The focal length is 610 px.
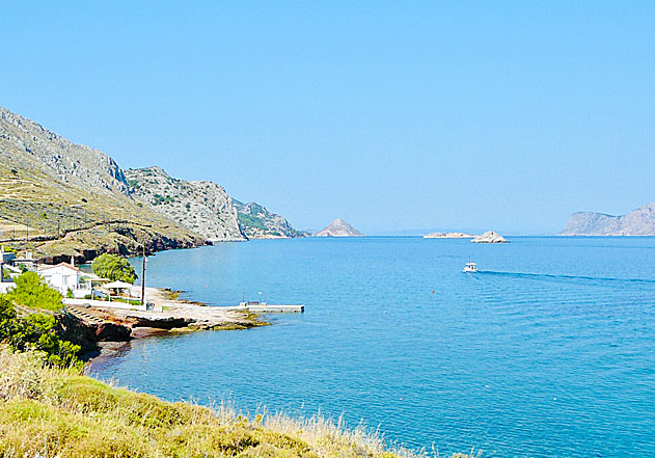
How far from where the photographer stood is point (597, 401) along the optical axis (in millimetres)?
29457

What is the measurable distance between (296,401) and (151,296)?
139ft

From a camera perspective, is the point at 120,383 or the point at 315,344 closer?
the point at 120,383

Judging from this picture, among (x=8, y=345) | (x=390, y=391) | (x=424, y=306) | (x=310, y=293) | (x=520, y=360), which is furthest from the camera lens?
(x=310, y=293)

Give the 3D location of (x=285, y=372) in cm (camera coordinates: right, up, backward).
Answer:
(-247, -854, -3585)

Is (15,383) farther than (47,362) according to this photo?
No

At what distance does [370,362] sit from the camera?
127ft

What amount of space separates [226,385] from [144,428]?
68.6ft

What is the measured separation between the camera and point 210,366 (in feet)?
123

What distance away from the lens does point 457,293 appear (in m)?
77.6

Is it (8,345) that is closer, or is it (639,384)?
(8,345)

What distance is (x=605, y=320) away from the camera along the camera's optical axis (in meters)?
54.9

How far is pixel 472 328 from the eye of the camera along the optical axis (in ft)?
166

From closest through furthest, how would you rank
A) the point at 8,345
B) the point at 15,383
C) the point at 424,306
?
the point at 15,383 → the point at 8,345 → the point at 424,306

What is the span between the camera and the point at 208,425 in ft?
44.0

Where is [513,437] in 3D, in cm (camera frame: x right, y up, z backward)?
(750, -843, -2411)

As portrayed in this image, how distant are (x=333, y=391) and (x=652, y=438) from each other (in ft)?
49.0

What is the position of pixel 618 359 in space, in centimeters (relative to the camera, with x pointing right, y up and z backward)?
(1879, -847, -3874)

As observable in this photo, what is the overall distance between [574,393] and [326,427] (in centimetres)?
1781

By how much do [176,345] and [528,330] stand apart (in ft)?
92.4

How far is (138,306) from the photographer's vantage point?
52428mm

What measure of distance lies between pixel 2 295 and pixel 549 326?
42.1 meters

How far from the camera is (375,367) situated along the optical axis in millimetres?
37468
